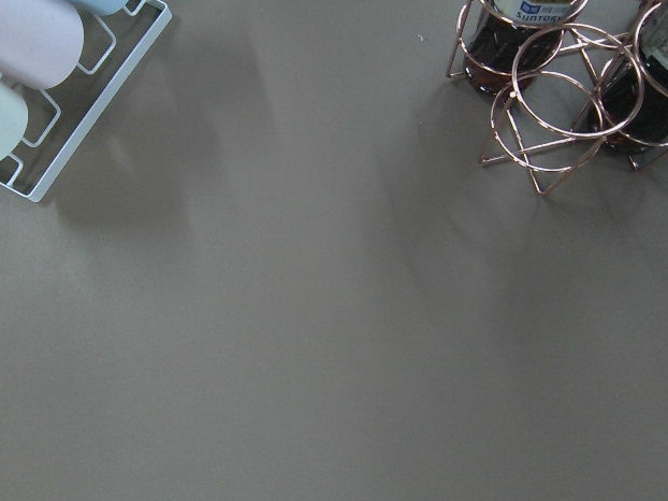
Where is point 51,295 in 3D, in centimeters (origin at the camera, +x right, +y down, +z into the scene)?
(-24.4, 3.9, 43.2)

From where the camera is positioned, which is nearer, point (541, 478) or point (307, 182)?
point (541, 478)

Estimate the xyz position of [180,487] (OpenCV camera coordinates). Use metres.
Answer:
(-0.119, 0.184, 0.389)

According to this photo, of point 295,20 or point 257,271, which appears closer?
point 257,271

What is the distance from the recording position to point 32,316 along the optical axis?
1.404 ft

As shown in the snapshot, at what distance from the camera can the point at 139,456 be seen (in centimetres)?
39.6

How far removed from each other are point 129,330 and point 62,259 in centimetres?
9.1

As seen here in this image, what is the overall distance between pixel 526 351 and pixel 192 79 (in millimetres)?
389

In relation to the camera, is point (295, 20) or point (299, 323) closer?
point (299, 323)

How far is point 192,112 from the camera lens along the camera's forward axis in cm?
47.1

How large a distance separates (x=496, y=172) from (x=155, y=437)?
0.363 meters

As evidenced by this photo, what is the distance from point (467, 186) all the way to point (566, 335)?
149mm

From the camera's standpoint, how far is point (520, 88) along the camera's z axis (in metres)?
0.458

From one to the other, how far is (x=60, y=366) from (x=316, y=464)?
0.744ft

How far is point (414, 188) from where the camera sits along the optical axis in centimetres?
44.3

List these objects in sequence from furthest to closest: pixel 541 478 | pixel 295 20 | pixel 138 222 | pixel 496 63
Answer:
pixel 295 20 → pixel 138 222 → pixel 496 63 → pixel 541 478

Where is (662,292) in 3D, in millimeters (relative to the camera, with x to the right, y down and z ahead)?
(271, 35, 410)

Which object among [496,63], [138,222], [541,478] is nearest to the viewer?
[541,478]

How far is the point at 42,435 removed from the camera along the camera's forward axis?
15.85 inches

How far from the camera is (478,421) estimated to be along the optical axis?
1.284 ft

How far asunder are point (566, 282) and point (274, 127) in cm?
29.0

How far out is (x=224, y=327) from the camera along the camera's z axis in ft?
1.374

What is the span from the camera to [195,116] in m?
0.470
